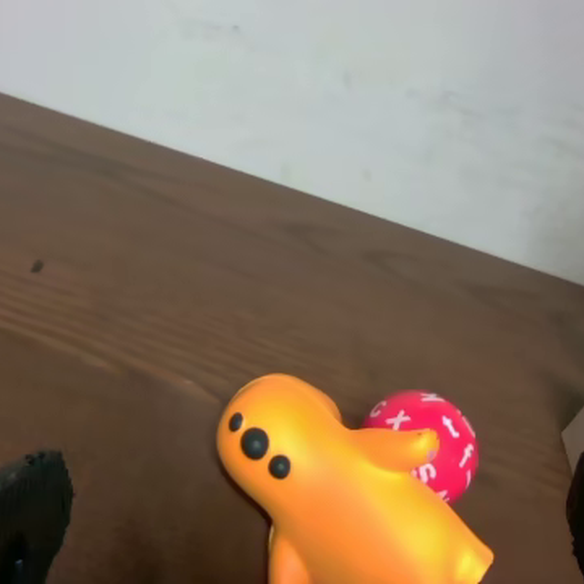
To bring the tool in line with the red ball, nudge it right.
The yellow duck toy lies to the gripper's right.
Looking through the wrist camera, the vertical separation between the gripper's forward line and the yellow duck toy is 4.3 inches down.
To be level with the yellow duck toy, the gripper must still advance 3.2 inches.
